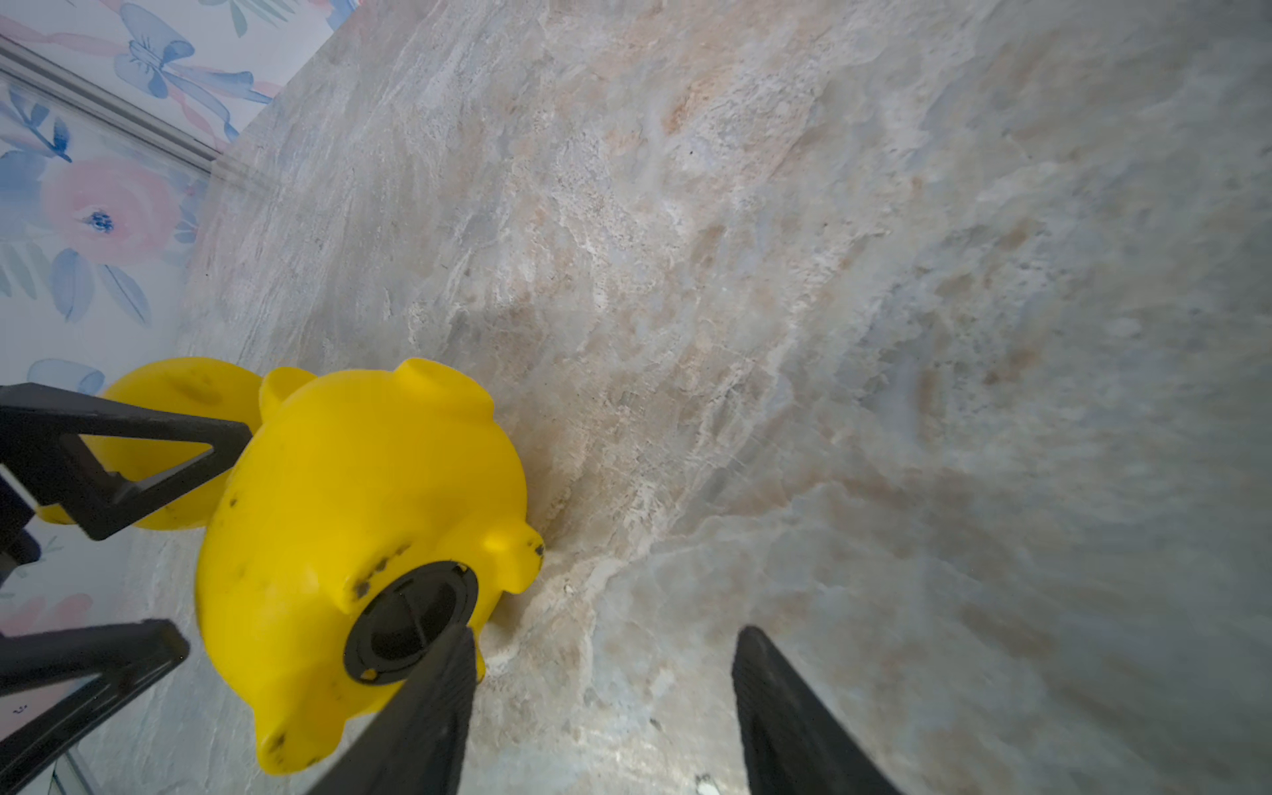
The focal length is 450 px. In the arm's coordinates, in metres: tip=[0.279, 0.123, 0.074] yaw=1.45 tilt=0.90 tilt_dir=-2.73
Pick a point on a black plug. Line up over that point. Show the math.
Black plug: pixel (406, 619)
Going straight down, the gripper lands at: (721, 609)
Error right in the image ~ -0.077 m
Error up in the image ~ -0.001 m
Image right, in the arm's axes = (cos(yaw), sin(yaw)) = (cos(1.45), sin(1.45)) = (0.121, 0.993)
Image up, in the arm's axes = (-sin(yaw), cos(yaw)) = (-0.993, 0.121)
Move = error right * image right + error up * image up = -0.077 * (0.121, 0.993) + (-0.001) * (-0.993, 0.121) = (-0.008, -0.077) m
New position = tip + move = (0.279, 0.123) + (-0.008, -0.077) = (0.271, 0.046) m
Distance to move = sqrt((-0.008)**2 + (-0.077)**2) = 0.077 m
Lined up already (within 0.02 m)? 0.077 >= 0.02, so no
